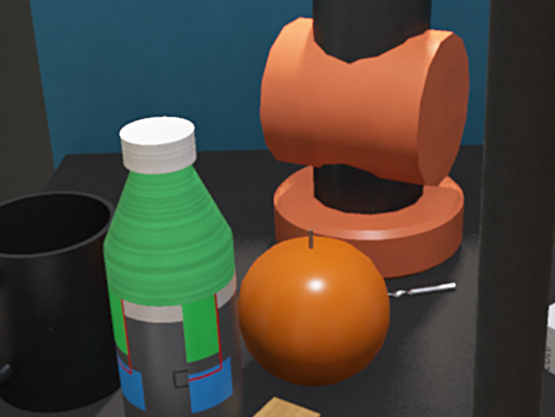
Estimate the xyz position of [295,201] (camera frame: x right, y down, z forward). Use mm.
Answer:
(12, -4, 637)

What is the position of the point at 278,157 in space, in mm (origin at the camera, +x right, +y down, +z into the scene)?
(0, -33, 632)

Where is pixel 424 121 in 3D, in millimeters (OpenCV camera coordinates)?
(86, -51, 567)

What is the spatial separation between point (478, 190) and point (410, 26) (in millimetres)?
189

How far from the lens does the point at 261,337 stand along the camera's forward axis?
48.5 centimetres

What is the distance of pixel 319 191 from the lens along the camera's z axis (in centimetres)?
63.2

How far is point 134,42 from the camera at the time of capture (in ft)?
2.553

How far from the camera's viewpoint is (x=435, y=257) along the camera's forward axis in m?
0.613

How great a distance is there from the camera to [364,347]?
1.592 ft

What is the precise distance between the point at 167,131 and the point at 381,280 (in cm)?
16.0

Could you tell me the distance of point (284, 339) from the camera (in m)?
0.477

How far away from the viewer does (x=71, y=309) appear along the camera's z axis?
482 mm

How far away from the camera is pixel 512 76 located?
9.03 inches

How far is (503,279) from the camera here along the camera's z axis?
0.830 ft
